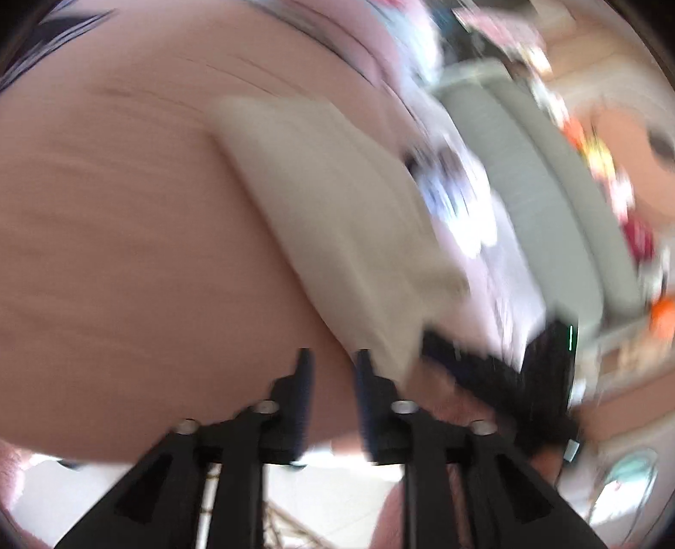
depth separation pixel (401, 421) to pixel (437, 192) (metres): 0.366
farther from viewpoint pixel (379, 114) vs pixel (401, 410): pixel (379, 114)
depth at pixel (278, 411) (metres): 0.076
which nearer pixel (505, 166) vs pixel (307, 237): pixel (307, 237)
